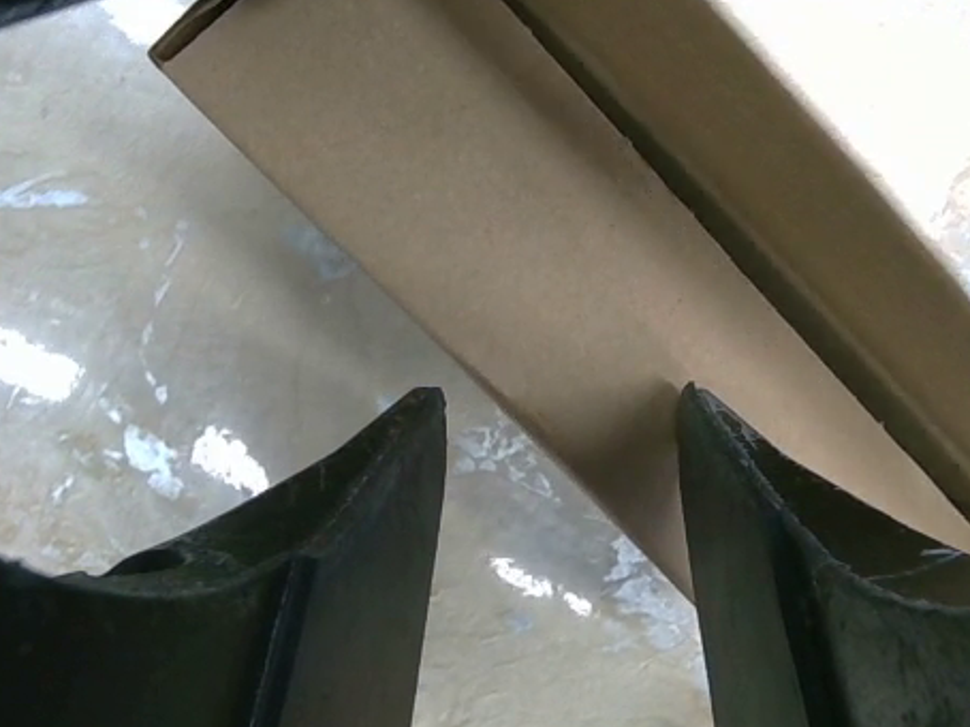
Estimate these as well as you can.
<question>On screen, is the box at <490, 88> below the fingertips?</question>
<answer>no</answer>
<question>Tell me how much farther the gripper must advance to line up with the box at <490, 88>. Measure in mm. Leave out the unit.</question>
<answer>37</answer>
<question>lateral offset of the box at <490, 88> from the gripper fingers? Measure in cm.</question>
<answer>left by 1.1</answer>
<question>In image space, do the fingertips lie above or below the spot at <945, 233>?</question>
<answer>below</answer>
